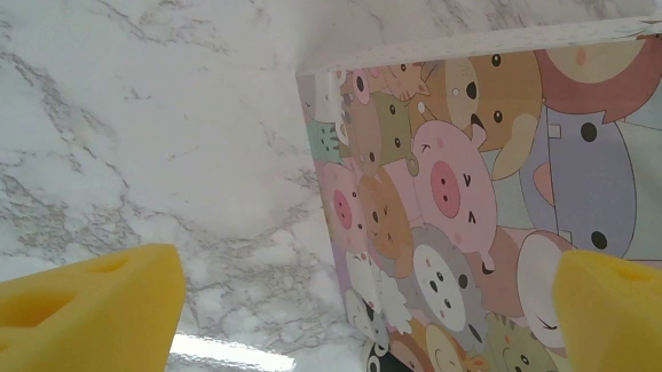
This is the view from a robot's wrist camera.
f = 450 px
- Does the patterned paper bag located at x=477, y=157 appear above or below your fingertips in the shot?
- Above.
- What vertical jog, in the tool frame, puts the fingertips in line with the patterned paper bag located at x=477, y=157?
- Down: 0.027m.
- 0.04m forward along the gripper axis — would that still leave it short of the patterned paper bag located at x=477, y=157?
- Yes.
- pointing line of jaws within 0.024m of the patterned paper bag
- No.
